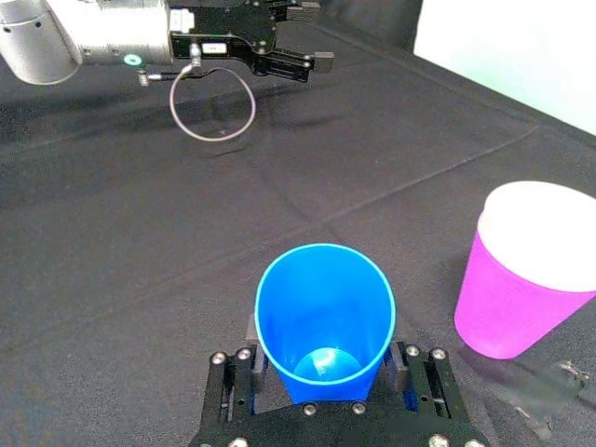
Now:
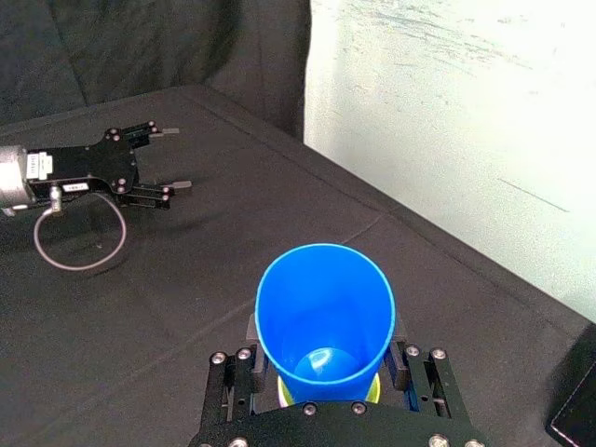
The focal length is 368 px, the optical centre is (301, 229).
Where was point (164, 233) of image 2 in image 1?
[287, 126]
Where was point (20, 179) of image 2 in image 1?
[165, 30]
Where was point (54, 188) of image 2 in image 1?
[194, 45]
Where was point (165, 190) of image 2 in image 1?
[306, 57]
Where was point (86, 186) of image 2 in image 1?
[224, 49]
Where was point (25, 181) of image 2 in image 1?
[169, 33]
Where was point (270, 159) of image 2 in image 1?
[395, 73]
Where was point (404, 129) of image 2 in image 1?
[543, 62]
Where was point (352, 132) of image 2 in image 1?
[471, 73]
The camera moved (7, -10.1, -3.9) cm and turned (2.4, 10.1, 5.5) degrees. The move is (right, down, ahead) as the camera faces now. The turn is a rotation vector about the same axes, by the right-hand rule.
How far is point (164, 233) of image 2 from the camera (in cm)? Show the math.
In image 1: (287, 126)
Lens distortion: small
Corrected for the turn = (287, 126) rotated by (-2.4, -10.1, -5.5) degrees = (212, 145)
Disparity in y = 145 - 233 = -88 px
Pixels from centre = 145 - 229 = -84 px
Depth = (focal length * move down - pixels from centre * move ahead) / disparity = (368 * (-10.1) - (-84) * (-3.9)) / (-88) = (-3716.8 - 327.6) / (-88) = -4044.4 / (-88) = 46.0 cm
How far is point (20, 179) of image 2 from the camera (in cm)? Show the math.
In image 1: (165, 30)
Lens distortion: small
Corrected for the turn = (165, 30) rotated by (-2.4, -10.1, -5.5) degrees = (70, 51)
Disparity in y = 51 - 179 = -128 px
Pixels from centre = 51 - 229 = -178 px
Depth = (focal length * move down - pixels from centre * move ahead) / disparity = (368 * (-10.1) - (-178) * (-3.9)) / (-128) = (-3716.8 - 694.2) / (-128) = -4411 / (-128) = 34.5 cm
